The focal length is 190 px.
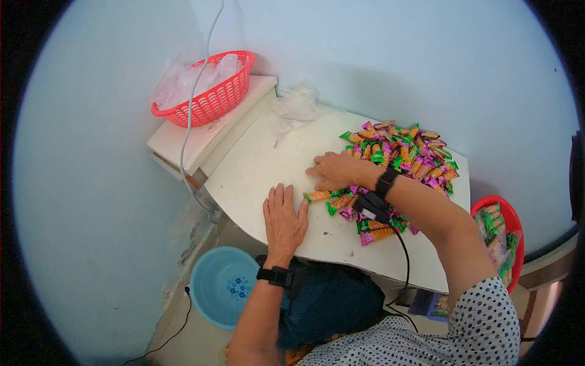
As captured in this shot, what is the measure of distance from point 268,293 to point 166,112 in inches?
19.19

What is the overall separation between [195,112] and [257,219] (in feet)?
1.043

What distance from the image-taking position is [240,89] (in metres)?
0.458

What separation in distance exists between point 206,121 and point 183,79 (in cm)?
15.5

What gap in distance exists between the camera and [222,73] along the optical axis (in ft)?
1.499

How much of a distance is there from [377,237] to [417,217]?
0.119 m

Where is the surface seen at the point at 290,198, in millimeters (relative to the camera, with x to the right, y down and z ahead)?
(-17, 44, 412)

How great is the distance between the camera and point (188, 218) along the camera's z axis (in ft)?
2.733

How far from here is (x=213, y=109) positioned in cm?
43.7

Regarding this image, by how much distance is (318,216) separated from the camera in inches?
16.20

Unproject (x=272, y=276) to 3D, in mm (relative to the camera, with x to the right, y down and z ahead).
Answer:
(-46, 176, 302)

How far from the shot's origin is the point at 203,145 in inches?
17.17

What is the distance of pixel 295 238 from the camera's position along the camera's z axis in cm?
35.6

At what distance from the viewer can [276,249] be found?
1.119 feet

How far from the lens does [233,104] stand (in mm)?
477

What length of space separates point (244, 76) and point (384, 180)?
17.11 inches

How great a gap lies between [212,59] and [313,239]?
2.282 feet

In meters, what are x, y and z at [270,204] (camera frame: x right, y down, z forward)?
(-0.062, 0.060, 0.418)
